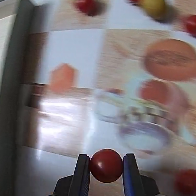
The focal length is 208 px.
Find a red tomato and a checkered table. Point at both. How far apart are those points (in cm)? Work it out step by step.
Red tomato: at (106, 165), depth ≈ 11.1 cm
Checkered table: at (194, 89), depth ≈ 16.0 cm
Difference across the image ≈ 8.7 cm
Depth difference = 16.0 - 11.1 = 4.9 cm
Distance = √(difference across the image² + depth difference²) = √(8.7² + 4.9²) = 10.0 cm
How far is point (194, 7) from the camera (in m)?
0.175
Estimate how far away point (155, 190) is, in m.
0.088
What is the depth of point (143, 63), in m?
0.177
